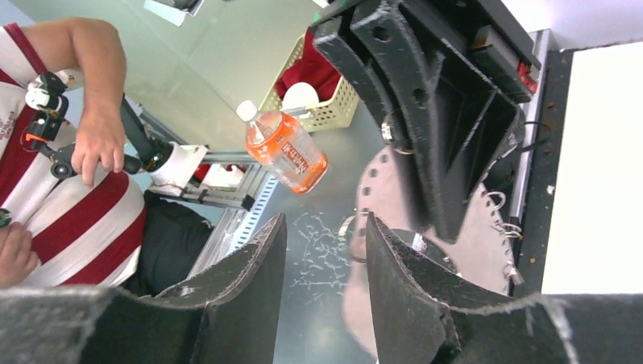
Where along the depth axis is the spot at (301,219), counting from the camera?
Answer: It's about 0.645m away.
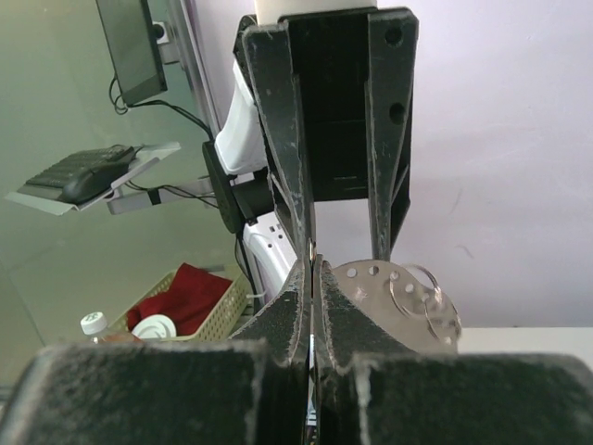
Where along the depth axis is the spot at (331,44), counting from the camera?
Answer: It's about 0.186m away.
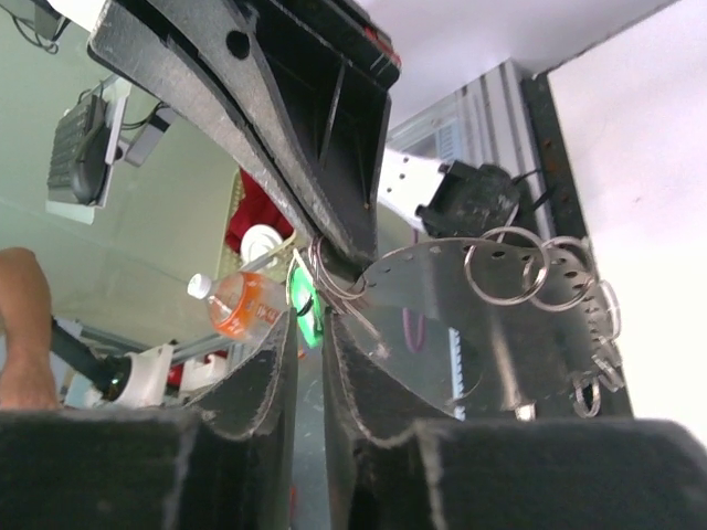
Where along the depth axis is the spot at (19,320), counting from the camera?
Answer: It's about 0.770m away.
